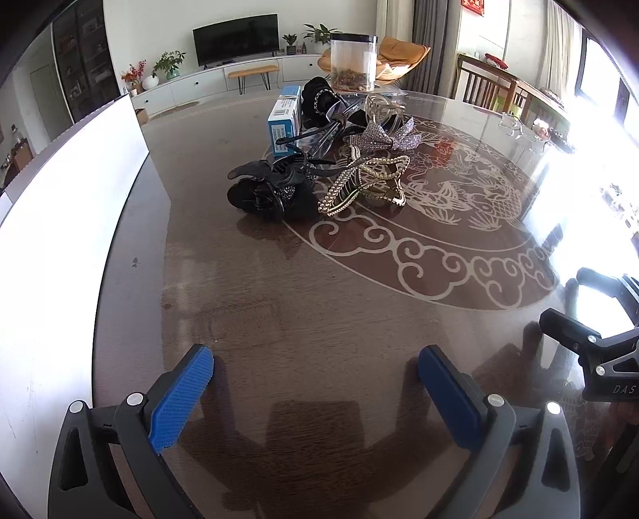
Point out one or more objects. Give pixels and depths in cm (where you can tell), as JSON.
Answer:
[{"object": "black bow clip", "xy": [272, 192], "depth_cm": 14.6}, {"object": "blue-and-white box", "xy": [284, 120], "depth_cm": 18.4}, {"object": "long white bin wall", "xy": [60, 208]}, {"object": "clear jar", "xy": [354, 64]}, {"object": "silver rhinestone bow", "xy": [385, 138], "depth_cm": 20.3}]

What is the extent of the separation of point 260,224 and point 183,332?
0.290ft

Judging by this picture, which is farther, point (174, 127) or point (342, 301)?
point (174, 127)

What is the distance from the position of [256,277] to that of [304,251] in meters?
0.03

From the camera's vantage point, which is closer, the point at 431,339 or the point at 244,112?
the point at 431,339

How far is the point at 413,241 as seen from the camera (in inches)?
6.17

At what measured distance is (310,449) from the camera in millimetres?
91

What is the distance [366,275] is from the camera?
0.14m

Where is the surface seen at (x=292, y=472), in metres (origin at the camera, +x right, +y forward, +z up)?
(-0.009, 0.084, -0.088)

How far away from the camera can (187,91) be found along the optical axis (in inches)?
71.48

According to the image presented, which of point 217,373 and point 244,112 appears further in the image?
point 244,112

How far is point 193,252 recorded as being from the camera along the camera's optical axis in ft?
0.50

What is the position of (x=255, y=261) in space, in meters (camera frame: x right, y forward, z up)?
(-0.035, 0.148, 0.009)

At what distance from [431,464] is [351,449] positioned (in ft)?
0.14

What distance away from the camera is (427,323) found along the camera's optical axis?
124 mm

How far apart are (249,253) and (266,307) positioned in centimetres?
4.1

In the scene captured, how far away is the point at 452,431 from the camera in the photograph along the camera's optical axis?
0.07 meters

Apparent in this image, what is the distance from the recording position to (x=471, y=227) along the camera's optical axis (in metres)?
0.17
